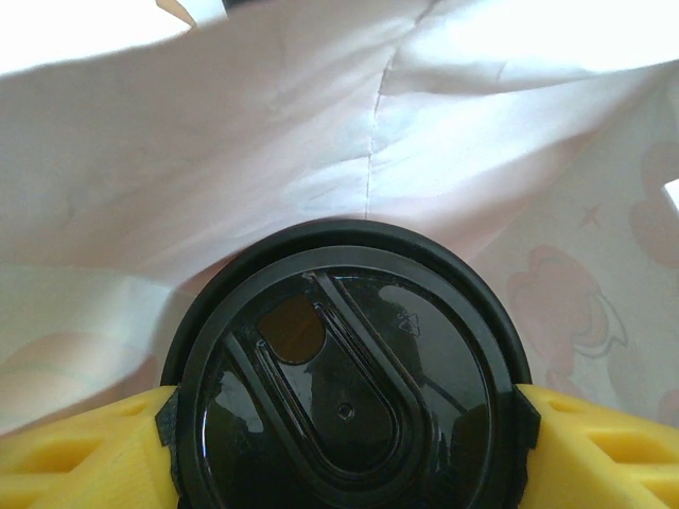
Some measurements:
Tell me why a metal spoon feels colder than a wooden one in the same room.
Metal conducts heat away from your hand faster than wood does.
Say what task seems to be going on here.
Moving a lidded cup into or out of a bag
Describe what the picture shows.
Two yellow gripper fingers hold a cup with a shiny black plastic lid, with pale, creased paper-like material printed with faint pink shapes around it.
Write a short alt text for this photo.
Gripper holding a black-lidded cup
Depth estimate for the takeout coffee near 345,360, please. (Unit: centimeters) Just the number.
8.8
